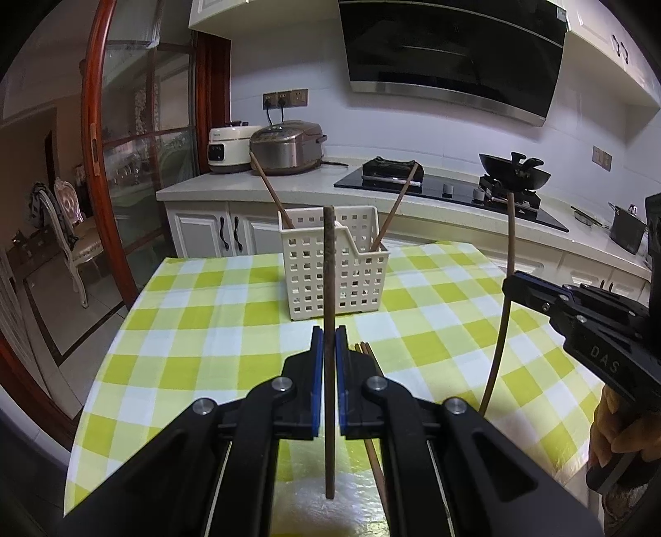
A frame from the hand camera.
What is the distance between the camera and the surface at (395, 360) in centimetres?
31 centimeters or so.
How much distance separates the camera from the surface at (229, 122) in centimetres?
Its depth is about 97 centimeters.
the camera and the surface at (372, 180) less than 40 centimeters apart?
No
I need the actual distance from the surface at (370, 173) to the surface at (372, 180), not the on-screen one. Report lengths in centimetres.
Somewhere around 3 centimeters.
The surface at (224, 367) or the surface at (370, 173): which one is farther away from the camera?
That would be the surface at (370, 173).
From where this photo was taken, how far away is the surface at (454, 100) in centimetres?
Its depth is about 81 centimeters.
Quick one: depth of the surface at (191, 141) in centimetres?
It's roughly 116 centimeters from the lens.
